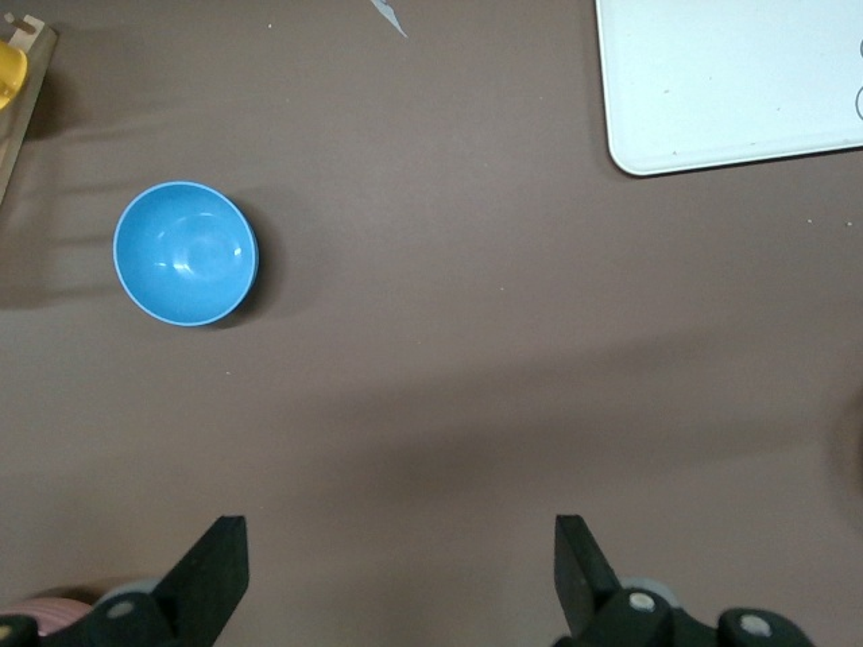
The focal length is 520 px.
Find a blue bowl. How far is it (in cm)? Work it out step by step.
Pixel: (184, 243)
Opposite edges: (185, 182), (185, 325)
Size in pixels = 325 - 182 = 143 px
Real size ≈ 13.5 cm
Depth = focal length * real size / size in pixels = 520 * 13.5 / 143 = 49.1 cm
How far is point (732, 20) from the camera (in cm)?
50.3
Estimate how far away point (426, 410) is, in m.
0.556
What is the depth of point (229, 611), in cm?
14.0
